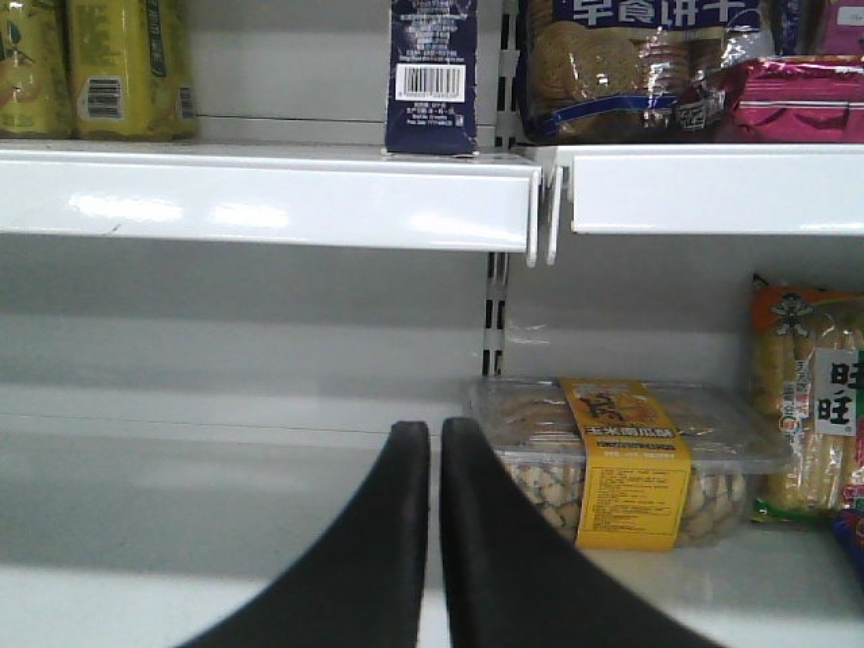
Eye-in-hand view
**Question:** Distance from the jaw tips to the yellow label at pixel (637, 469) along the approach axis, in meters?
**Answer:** roughly 0.299 m

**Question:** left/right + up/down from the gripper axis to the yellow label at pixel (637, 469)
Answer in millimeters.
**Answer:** 150 mm to the right, then 210 mm down

